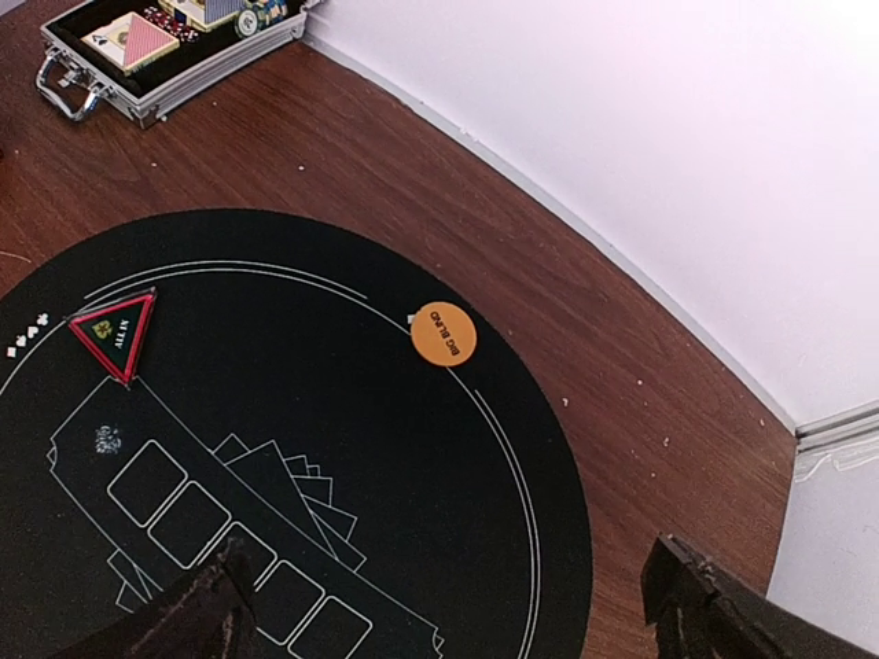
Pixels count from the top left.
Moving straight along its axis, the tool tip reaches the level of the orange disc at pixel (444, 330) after 24.1 centimetres.
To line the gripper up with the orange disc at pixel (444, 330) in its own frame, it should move 0.4 centimetres to the left and 4.9 centimetres down.
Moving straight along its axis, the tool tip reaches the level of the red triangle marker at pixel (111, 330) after 16.3 centimetres.
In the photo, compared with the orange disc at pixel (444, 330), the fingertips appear lower.
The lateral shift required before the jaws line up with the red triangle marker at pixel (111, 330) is 21.8 centimetres to the left.
